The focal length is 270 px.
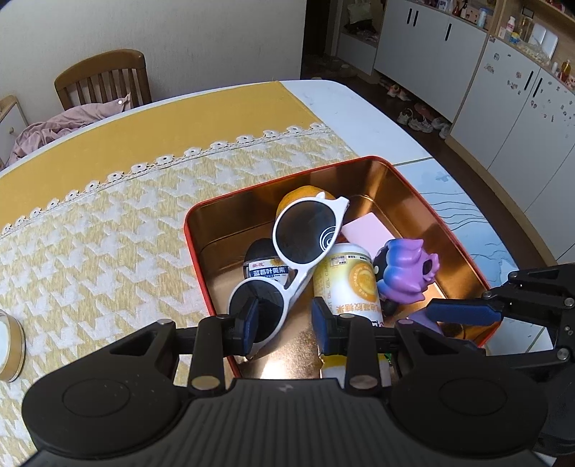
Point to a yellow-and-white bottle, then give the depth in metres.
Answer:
(346, 280), 0.171 metres

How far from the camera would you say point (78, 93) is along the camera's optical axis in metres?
0.71

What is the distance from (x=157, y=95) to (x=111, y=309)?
1068 millimetres

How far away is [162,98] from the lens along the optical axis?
0.96 m

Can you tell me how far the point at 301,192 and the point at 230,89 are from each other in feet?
1.10

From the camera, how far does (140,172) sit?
29.1cm

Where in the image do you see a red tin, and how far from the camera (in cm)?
(201, 230), 20.4 cm

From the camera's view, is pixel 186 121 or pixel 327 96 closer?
pixel 186 121

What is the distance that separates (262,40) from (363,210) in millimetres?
1078

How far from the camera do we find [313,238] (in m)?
0.17

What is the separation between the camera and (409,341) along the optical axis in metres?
0.08

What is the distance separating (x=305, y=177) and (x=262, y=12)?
107.8cm

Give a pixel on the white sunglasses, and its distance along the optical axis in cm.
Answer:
[306,230], 17.7 cm

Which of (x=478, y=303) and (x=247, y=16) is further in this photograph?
(x=247, y=16)

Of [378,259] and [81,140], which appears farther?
[81,140]

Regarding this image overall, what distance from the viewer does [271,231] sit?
0.24 meters

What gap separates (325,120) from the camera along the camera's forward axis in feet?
1.24

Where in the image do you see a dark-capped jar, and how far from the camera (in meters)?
[264, 264], 0.204 meters

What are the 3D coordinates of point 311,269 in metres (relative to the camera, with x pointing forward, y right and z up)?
(0.171, 0.016, -0.019)

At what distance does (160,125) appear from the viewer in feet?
1.15

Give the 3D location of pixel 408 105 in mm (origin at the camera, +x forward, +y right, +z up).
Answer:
(1961, 1075, 1174)
